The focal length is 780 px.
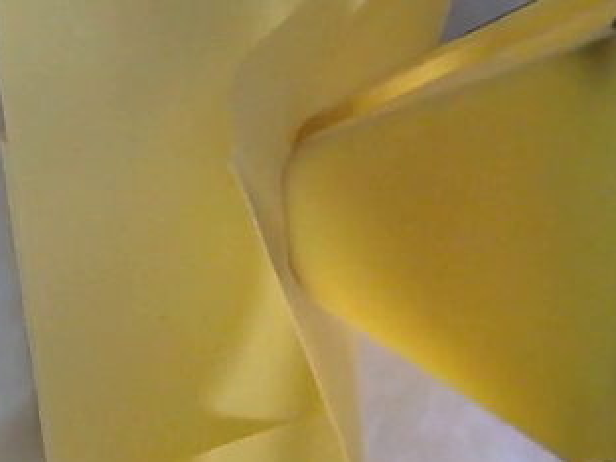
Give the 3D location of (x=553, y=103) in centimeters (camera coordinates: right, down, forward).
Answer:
(1.7, -0.9, 5.5)

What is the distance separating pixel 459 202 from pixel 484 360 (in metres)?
0.013

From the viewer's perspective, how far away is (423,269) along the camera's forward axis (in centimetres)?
6.7

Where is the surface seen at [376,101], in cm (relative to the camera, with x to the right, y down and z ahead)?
(0.9, -1.7, 10.4)

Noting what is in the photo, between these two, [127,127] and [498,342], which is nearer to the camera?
[498,342]

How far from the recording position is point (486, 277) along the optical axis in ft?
0.203

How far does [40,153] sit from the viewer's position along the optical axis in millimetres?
99

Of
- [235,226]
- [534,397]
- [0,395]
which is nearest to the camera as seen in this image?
[534,397]

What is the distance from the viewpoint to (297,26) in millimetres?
122

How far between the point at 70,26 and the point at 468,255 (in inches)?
2.57

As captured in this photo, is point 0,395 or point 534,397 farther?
point 0,395

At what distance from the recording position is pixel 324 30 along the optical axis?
0.125 metres

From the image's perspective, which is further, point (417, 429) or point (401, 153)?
point (417, 429)

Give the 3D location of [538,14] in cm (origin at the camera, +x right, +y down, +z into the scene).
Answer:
(3.1, -2.8, 10.4)

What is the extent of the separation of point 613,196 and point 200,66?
7.3 centimetres

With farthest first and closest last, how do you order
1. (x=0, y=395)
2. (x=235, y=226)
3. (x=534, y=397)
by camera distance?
(x=235, y=226)
(x=0, y=395)
(x=534, y=397)

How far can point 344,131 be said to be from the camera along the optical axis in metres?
0.074

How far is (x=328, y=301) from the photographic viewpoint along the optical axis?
78 millimetres

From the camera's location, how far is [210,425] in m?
0.106

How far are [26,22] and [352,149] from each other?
0.170ft

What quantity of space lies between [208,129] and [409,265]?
0.053 m

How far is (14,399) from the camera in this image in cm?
9.3
